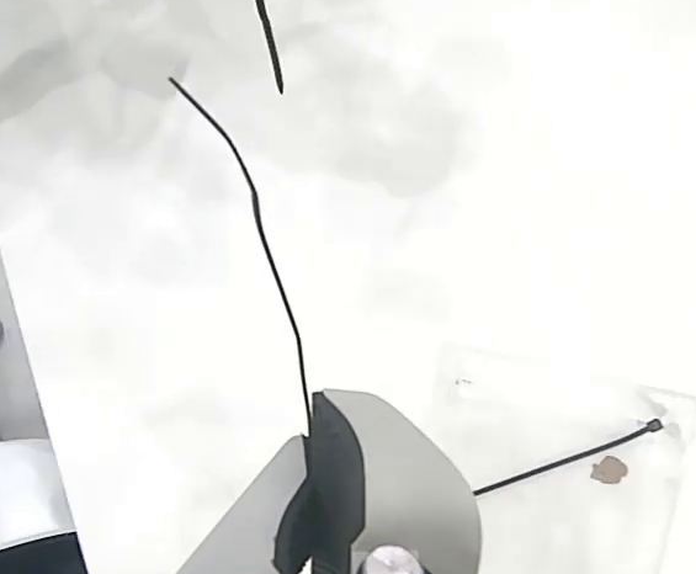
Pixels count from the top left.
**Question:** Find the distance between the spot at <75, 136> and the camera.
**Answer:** From where the picture was taken, the spot at <75, 136> is about 363 millimeters away.

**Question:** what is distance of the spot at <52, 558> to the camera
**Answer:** The distance from the camera to the spot at <52, 558> is 602 millimeters.

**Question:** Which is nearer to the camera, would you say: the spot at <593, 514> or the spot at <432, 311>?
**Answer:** For the spot at <593, 514> versus the spot at <432, 311>, closer to the camera is the spot at <593, 514>.

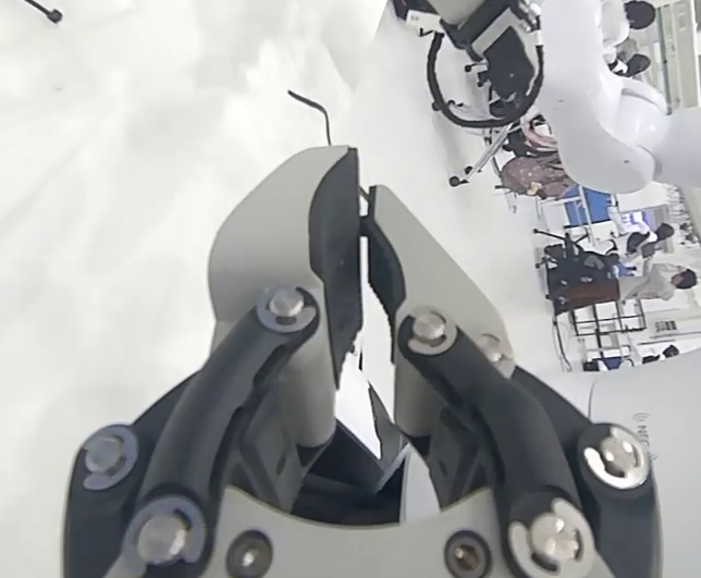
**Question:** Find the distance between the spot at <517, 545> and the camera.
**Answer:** From where the picture was taken, the spot at <517, 545> is about 64 millimeters away.

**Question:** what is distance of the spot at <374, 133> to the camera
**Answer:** The distance from the camera to the spot at <374, 133> is 2484 millimeters.

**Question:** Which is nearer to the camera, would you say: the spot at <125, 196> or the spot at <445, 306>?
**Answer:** For the spot at <125, 196> versus the spot at <445, 306>, closer to the camera is the spot at <445, 306>.

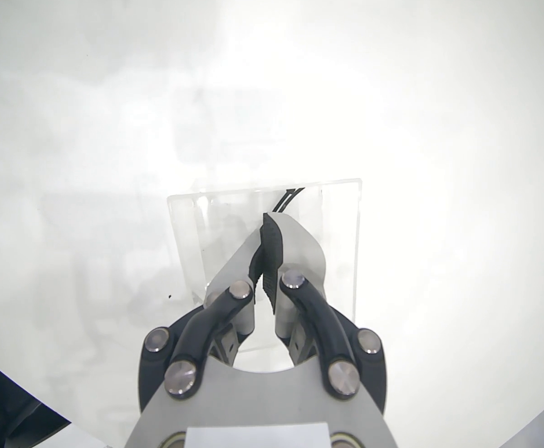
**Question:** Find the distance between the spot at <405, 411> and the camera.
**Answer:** From where the picture was taken, the spot at <405, 411> is about 237 millimeters away.

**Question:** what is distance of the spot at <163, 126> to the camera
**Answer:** The distance from the camera to the spot at <163, 126> is 127 millimeters.

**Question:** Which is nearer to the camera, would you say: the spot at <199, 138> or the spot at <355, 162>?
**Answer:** For the spot at <199, 138> versus the spot at <355, 162>, closer to the camera is the spot at <199, 138>.

